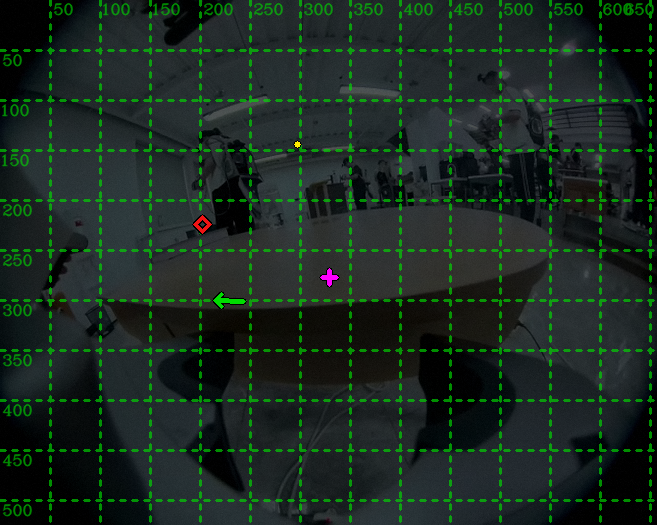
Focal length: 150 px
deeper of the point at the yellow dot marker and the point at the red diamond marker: the point at the yellow dot marker
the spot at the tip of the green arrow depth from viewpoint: 0.07 m
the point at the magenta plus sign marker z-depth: 0.07 m
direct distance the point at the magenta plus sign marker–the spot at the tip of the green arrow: 0.06 m
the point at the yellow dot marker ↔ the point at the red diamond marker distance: 3.55 m
